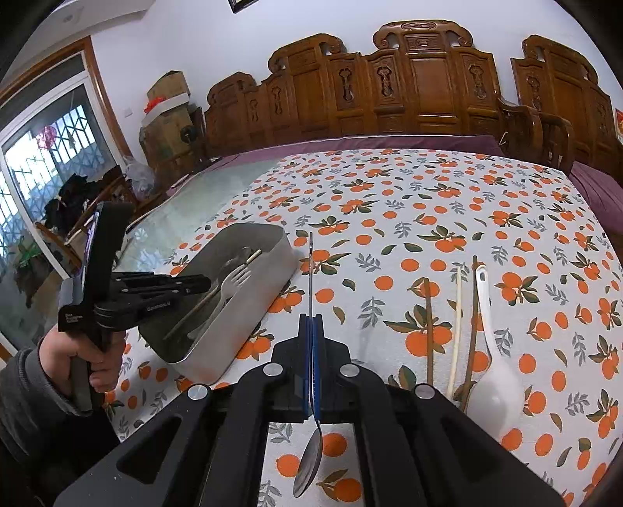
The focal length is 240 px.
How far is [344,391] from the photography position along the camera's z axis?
0.073 metres

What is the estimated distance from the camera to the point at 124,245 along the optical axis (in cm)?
63.1

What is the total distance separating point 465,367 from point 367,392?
0.156 metres

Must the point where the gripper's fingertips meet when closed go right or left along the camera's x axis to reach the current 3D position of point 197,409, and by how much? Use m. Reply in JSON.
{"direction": "left", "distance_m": 0.035}

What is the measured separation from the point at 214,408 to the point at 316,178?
1.720 feet

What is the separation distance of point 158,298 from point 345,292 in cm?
19.2

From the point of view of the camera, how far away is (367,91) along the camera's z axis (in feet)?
3.295

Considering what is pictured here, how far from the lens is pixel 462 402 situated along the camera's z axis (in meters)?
0.139

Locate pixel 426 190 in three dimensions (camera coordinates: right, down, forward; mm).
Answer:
(203, -127, 372)

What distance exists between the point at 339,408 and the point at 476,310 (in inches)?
7.99

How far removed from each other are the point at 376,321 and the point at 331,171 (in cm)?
42.0

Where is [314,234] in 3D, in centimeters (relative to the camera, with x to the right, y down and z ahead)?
(0.7, -4.4, 35.9)

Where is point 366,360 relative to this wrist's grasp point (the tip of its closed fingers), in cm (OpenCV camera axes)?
(4.9, 5.0, 6.9)

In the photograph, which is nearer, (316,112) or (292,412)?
(292,412)

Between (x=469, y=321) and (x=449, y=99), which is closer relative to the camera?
(x=469, y=321)

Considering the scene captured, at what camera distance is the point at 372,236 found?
320mm

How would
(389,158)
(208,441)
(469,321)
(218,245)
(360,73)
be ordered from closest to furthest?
(208,441)
(469,321)
(218,245)
(389,158)
(360,73)

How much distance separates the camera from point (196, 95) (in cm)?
159.6

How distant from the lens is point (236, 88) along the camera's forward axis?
1368 mm

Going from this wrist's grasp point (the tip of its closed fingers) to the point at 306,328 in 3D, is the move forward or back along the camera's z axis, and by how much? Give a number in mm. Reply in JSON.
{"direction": "back", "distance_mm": 21}

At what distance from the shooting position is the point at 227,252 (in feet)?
1.166

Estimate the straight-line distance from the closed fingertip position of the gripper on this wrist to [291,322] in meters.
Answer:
0.128

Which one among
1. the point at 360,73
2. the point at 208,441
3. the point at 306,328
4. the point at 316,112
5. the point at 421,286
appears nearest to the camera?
the point at 208,441

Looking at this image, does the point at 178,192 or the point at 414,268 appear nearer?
the point at 414,268

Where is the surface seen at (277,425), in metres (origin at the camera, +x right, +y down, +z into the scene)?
(-0.029, 0.139, 0.171)

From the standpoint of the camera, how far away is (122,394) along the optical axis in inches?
8.62

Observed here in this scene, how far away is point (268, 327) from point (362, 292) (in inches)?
4.32
